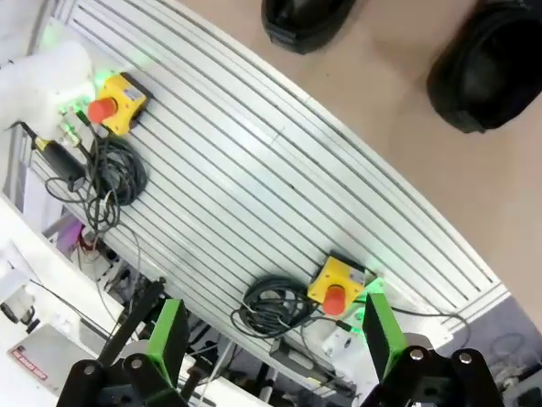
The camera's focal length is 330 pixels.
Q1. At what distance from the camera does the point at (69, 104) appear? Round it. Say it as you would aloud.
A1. fifty centimetres

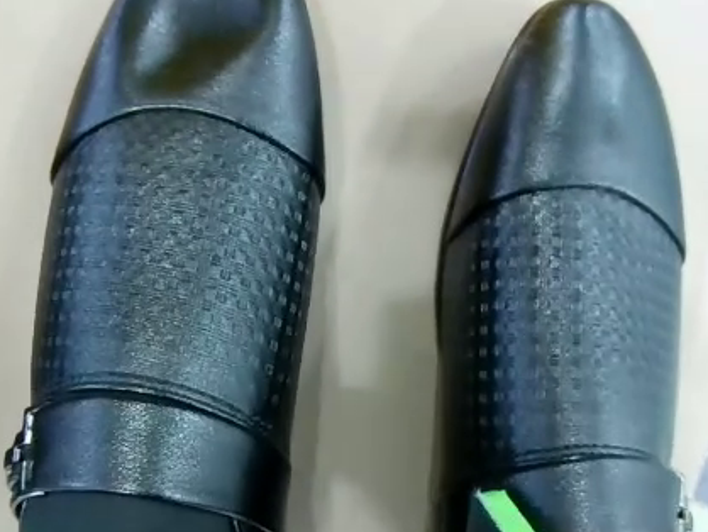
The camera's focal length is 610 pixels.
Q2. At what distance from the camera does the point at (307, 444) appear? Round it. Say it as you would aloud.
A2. twenty-two centimetres

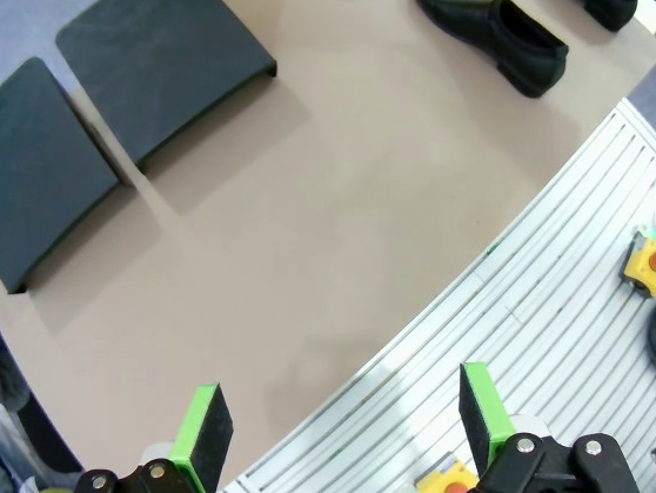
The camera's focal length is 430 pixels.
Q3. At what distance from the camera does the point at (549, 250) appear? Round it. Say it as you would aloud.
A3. sixty-three centimetres

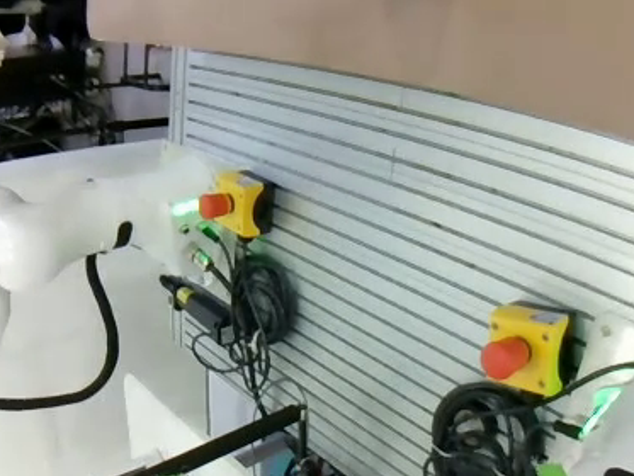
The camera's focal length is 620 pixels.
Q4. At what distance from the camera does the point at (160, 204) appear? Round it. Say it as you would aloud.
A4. ninety-four centimetres

